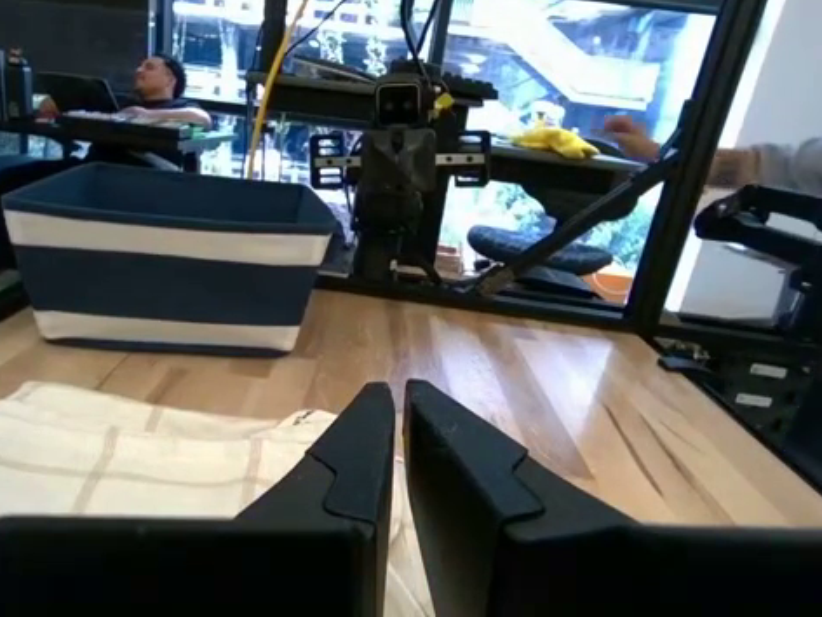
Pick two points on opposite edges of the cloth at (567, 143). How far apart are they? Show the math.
Actual size ≈ 15.2 cm
Edge pixels: (523, 133), (597, 151)
Size in pixels = sqrt((597 - 523)^2 + (151 - 133)^2) = 76 px
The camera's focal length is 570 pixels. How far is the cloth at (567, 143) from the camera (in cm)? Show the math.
Distance = focal length * actual size / size in pixels = 570 * 15.2 / 76 = 114.0 cm
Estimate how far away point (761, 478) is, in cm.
45.9
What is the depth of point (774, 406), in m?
0.79
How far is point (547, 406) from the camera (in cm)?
52.1
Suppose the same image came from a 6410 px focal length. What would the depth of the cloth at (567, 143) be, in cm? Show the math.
Distance = focal length * actual size / size in pixels = 6410 * 15.2 / 76 = 1282.0 cm
